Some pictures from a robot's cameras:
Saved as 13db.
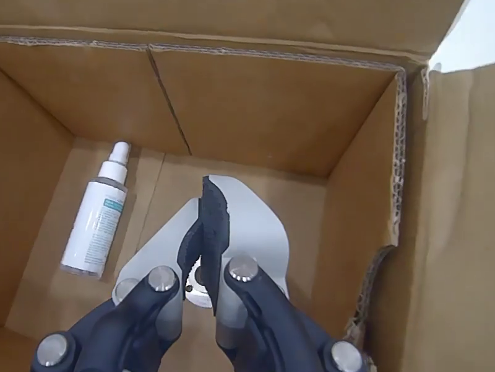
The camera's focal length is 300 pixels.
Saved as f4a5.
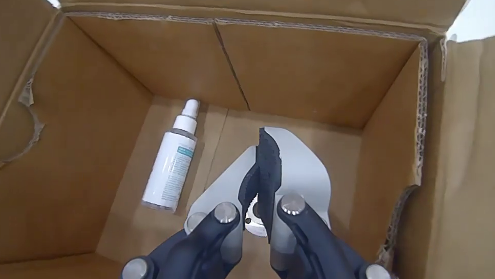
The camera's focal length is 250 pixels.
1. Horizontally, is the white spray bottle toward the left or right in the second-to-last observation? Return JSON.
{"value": "left"}
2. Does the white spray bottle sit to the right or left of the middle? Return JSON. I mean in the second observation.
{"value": "left"}
